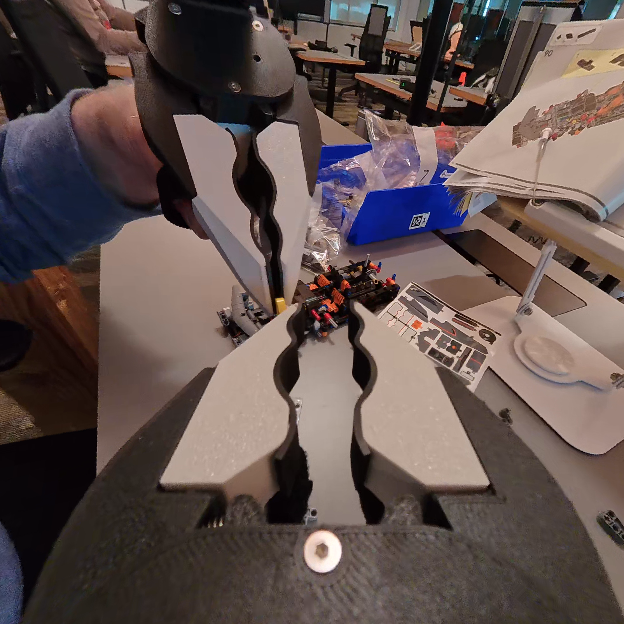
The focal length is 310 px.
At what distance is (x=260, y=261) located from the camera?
155 mm

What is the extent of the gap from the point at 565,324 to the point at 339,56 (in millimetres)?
4492

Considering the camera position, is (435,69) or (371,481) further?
(435,69)

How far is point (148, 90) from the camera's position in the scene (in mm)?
156

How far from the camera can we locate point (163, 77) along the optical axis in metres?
0.160

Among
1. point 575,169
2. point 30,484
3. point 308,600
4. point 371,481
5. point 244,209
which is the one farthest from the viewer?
point 30,484

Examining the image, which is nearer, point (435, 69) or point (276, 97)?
point (276, 97)

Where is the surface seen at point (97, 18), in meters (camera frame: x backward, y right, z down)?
(-1.536, -0.933, -1.281)

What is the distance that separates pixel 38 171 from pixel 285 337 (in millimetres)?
239

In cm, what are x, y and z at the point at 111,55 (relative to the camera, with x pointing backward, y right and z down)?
(-157.2, -90.2, -115.8)

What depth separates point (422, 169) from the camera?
0.529 meters

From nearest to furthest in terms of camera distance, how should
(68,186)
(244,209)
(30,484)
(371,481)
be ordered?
(371,481), (244,209), (68,186), (30,484)

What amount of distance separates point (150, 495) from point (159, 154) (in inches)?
5.79

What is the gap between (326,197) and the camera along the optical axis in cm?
59.4

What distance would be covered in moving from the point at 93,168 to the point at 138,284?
253 millimetres

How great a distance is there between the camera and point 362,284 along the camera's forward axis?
0.436m

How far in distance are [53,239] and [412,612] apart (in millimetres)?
329

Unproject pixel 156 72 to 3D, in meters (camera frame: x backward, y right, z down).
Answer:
(-0.160, -0.072, -0.111)

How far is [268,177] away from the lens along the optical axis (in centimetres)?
16.9

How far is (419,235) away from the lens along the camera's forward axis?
62.4cm

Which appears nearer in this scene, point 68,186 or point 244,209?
point 244,209

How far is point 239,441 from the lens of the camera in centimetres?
7.0

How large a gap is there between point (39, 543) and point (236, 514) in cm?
37.2
